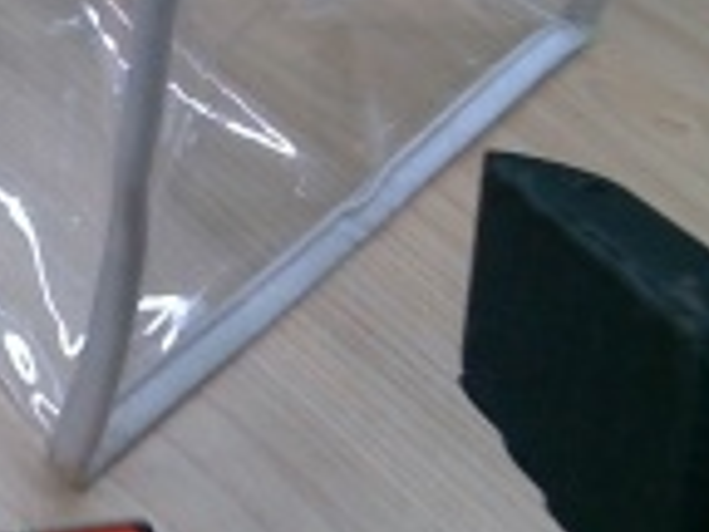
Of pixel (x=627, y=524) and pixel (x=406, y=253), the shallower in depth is pixel (x=627, y=524).
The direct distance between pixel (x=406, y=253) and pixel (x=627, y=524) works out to 178 mm.
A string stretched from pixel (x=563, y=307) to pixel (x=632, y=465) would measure 14 mm.
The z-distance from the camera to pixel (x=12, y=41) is 263 mm.
